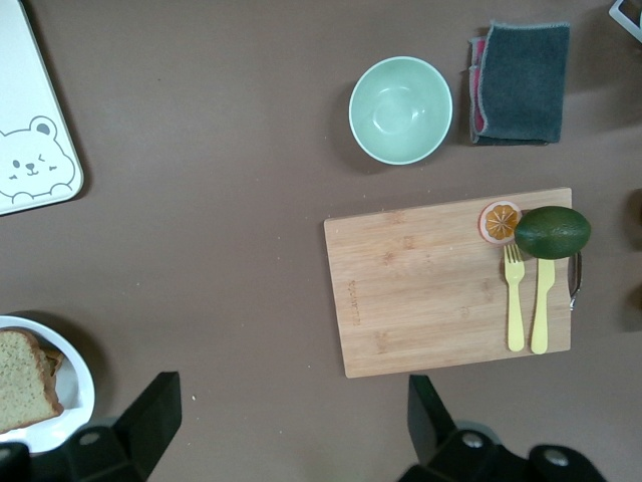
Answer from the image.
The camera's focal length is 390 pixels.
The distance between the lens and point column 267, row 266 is 55 centimetres.
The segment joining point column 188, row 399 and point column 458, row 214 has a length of 49 centimetres.
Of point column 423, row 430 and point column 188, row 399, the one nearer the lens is point column 423, row 430.
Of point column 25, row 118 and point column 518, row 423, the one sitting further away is point column 518, row 423.
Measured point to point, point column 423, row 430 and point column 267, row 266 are 44 centimetres apart.
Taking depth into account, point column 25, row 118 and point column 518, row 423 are 83 centimetres apart.
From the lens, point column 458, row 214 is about 51 centimetres away.
